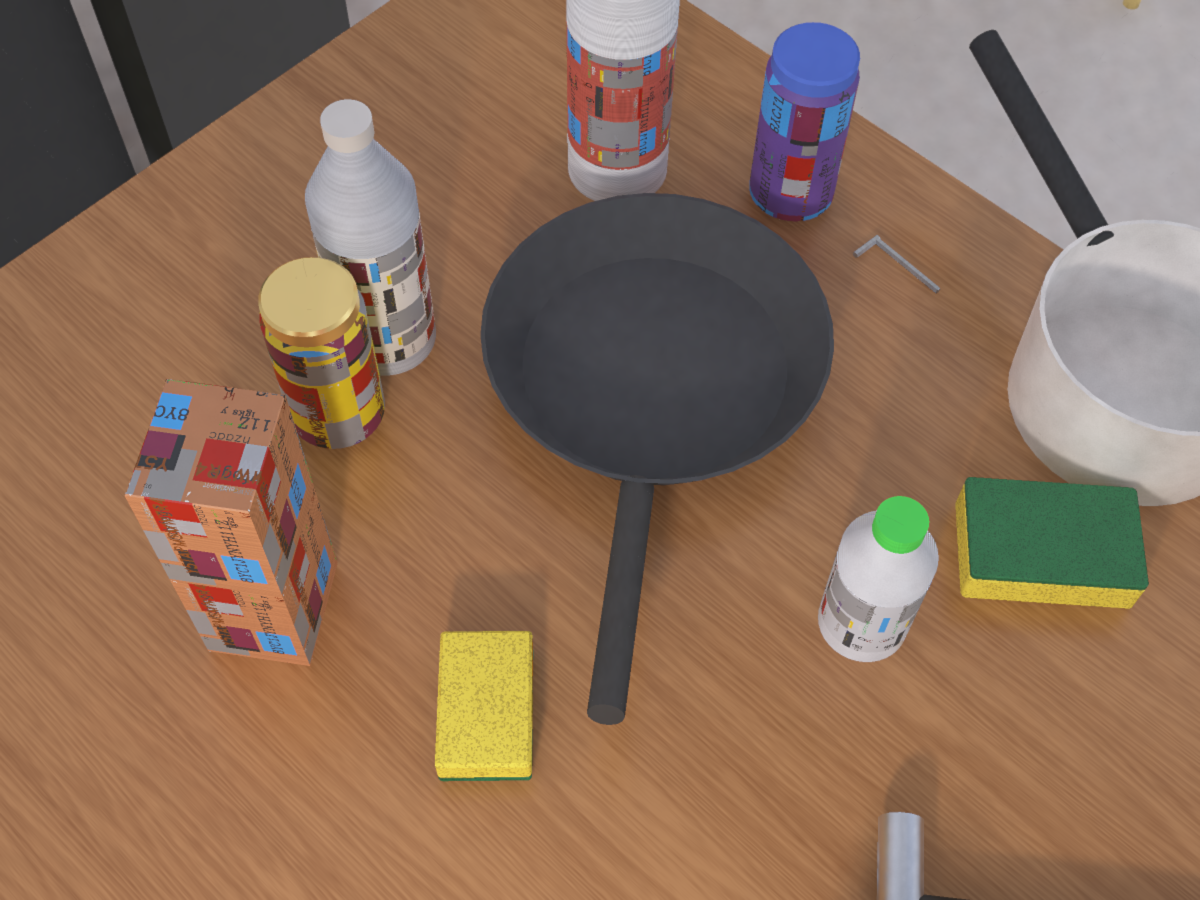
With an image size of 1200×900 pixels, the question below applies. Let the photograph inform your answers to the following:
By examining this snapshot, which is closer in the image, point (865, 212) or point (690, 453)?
point (690, 453)

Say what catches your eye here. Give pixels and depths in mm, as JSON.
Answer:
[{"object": "pan", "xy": [653, 364], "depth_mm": 1056}]

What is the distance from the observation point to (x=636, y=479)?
962 millimetres

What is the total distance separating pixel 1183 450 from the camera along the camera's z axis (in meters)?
0.94

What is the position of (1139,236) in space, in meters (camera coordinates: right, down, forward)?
(0.366, -0.145, 1.021)

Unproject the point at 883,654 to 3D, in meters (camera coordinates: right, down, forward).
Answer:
(0.177, 0.128, 0.942)

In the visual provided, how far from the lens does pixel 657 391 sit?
1.04m

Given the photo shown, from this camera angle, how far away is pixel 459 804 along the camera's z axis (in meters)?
0.90

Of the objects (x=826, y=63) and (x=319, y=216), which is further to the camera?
(x=826, y=63)

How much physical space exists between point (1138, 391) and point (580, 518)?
1.316 feet

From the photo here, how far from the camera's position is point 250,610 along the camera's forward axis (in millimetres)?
878

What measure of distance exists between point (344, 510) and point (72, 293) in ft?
0.90

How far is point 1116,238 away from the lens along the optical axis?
1020mm

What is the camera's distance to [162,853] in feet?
2.89

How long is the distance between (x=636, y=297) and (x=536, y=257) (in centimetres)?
7.8

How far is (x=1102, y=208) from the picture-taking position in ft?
7.64

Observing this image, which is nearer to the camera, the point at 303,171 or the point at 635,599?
the point at 635,599

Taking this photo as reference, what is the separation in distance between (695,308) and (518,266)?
131 mm
